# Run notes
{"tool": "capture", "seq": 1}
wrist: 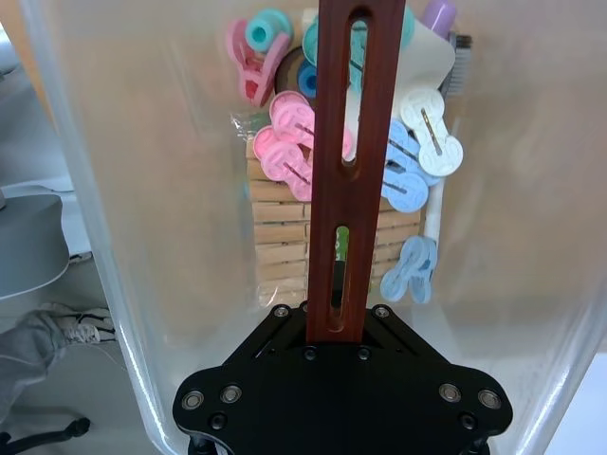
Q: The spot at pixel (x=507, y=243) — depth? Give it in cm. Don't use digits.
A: thirty-two centimetres
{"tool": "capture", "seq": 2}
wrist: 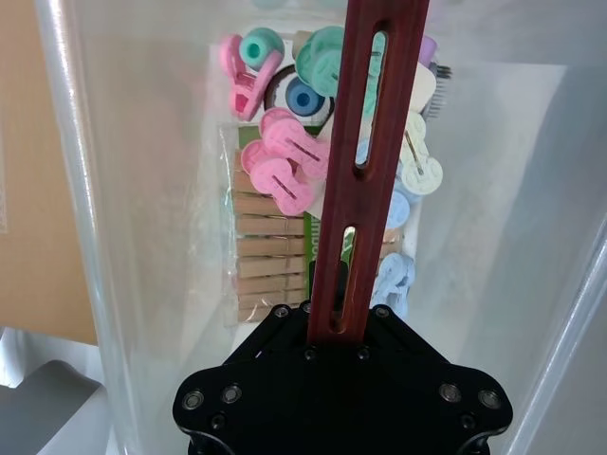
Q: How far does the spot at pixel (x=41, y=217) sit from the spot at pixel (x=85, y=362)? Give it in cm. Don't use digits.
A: thirty-three centimetres
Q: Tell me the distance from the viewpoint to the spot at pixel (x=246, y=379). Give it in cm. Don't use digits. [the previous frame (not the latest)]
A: eleven centimetres
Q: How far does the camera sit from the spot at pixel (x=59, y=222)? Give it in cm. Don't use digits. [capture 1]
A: forty-two centimetres
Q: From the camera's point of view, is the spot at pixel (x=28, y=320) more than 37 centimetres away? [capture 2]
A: yes
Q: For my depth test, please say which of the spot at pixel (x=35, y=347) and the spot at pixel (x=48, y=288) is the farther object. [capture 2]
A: the spot at pixel (x=35, y=347)
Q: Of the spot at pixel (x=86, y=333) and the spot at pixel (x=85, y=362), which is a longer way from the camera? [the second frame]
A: the spot at pixel (x=85, y=362)
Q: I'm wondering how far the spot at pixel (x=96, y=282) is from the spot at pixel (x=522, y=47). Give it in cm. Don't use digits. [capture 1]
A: one hundred thirteen centimetres
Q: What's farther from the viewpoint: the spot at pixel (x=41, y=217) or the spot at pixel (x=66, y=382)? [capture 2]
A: the spot at pixel (x=66, y=382)
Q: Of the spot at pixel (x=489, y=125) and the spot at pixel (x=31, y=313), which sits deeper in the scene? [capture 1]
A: the spot at pixel (x=31, y=313)
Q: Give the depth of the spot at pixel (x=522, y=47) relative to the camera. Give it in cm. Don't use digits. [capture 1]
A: twenty-six centimetres
